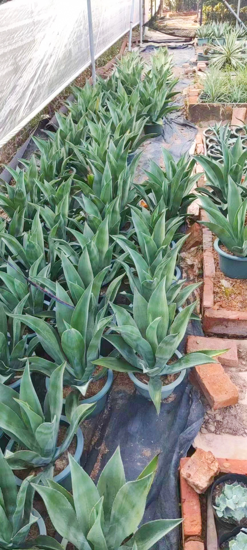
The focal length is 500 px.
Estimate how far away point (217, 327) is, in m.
2.06
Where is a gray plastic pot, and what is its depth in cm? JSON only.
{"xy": [66, 471], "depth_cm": 145.7}
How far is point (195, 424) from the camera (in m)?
1.66
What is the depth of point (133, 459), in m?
1.58
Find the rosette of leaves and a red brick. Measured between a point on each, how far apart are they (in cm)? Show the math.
Rosette of leaves: pixel (151, 339), depth ≈ 156.5 cm
Red brick: pixel (190, 510), depth ≈ 143.2 cm
Offset in the image plane ≈ 48.6 cm
Depth offset = 156.5 - 143.2 = 13.3 cm
Distance = √(offset in the image plane² + depth offset²) = √(48.6² + 13.3²) = 50.4 cm
